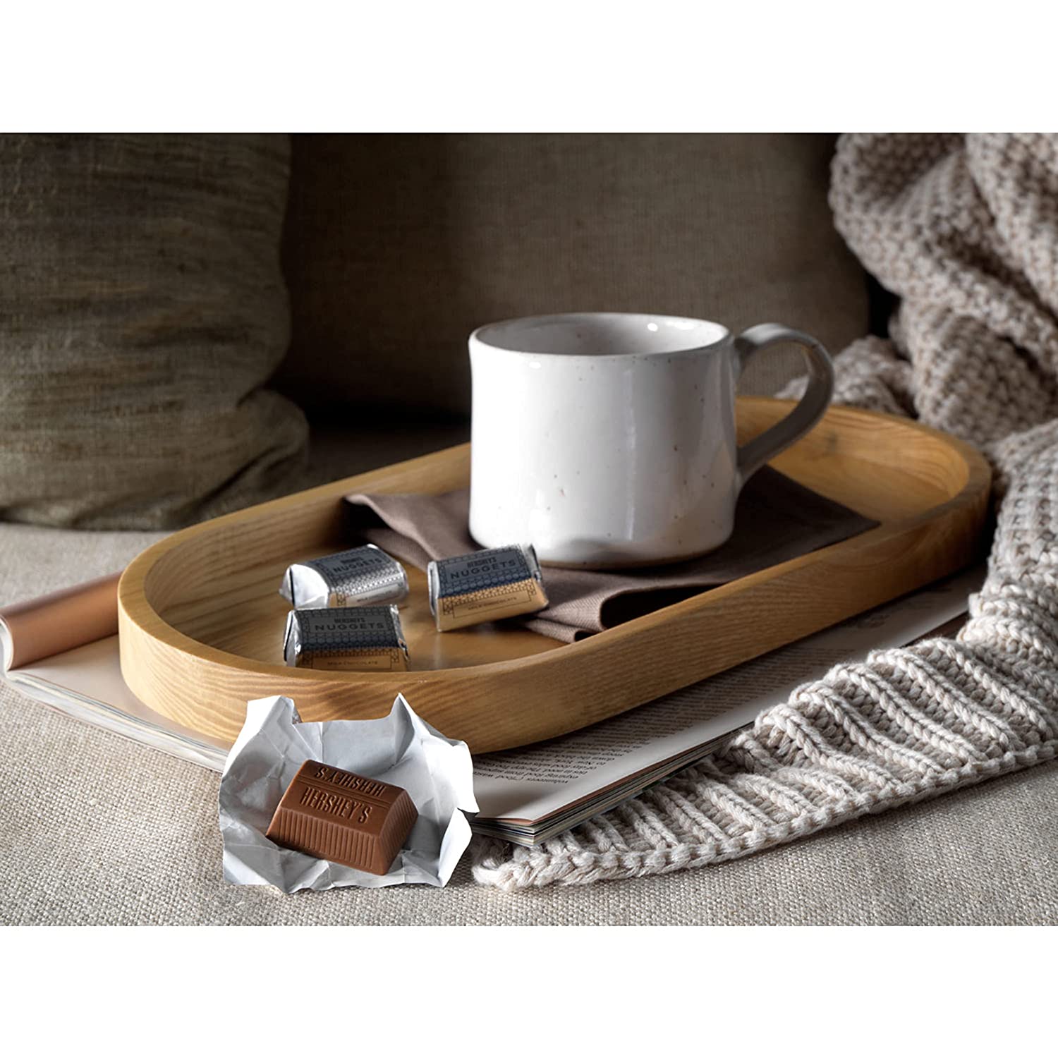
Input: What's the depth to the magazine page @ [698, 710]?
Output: The magazine page @ [698, 710] sits about 544 mm away.
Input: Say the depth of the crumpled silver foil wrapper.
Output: I'd estimate 500 mm.
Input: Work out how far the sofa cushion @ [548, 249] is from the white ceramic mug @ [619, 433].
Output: I get 254 mm.
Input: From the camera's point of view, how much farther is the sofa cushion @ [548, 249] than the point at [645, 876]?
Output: 328 mm.
